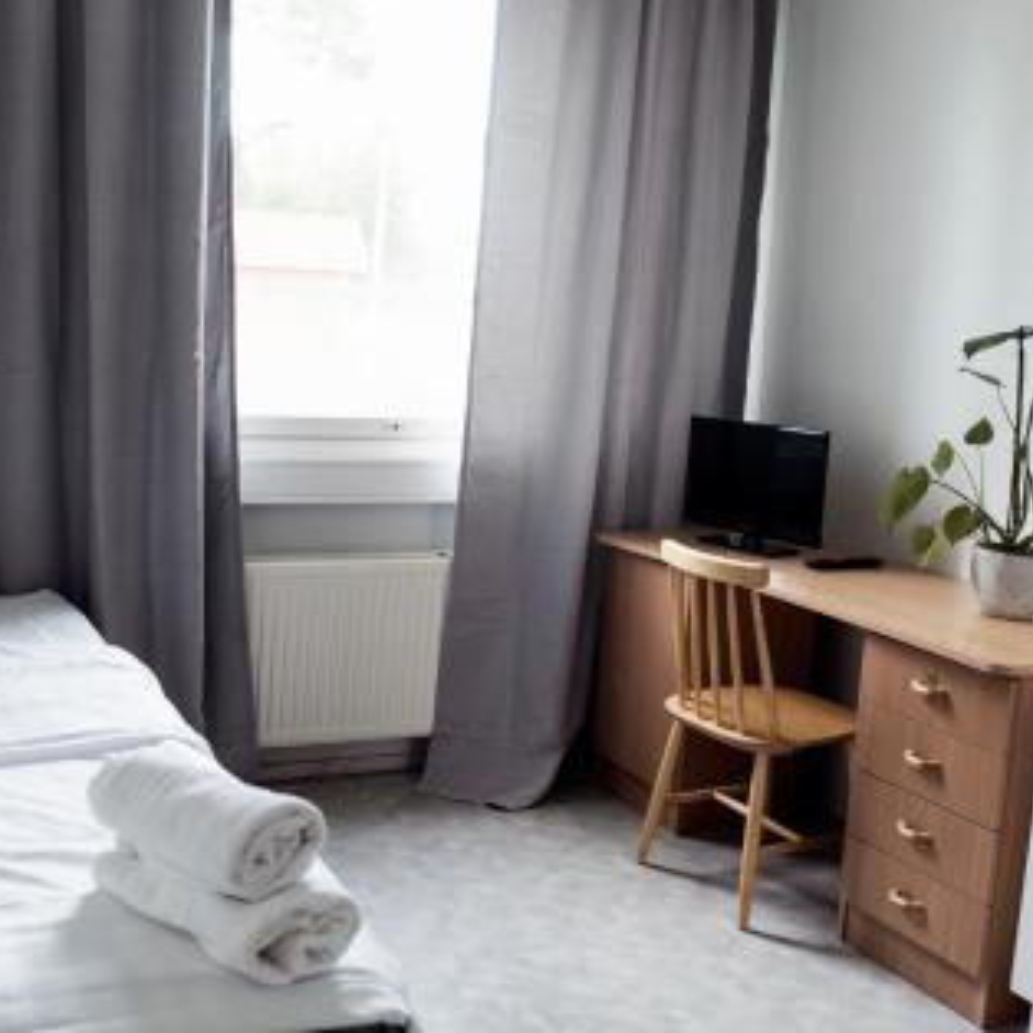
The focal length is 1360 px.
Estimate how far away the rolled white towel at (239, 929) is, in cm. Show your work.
Opposite edges: (98, 887), (361, 919)
True size: about 28.6 cm
Size in pixels = sqrt((361 - 98)^2 + (919 - 887)^2) = 265 px
Depth = focal length * true size / size in pixels = 1360 * 28.6 / 265 = 146.8 cm
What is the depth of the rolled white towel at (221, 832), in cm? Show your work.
Opposite edges: (94, 773), (310, 867)
True size: about 26.2 cm
Size in pixels = sqrt((310 - 94)^2 + (867 - 773)^2) = 236 px
Depth = focal length * true size / size in pixels = 1360 * 26.2 / 236 = 151.0 cm
